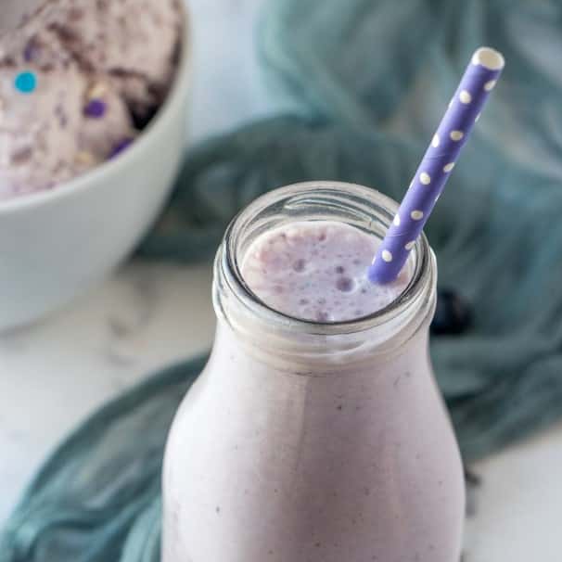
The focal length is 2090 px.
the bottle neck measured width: 4.5 cm
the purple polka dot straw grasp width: 0.6 cm
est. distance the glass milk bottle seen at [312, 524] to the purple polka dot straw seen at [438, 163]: 8.7 cm
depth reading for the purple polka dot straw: 39.5 cm
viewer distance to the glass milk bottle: 44.0 cm
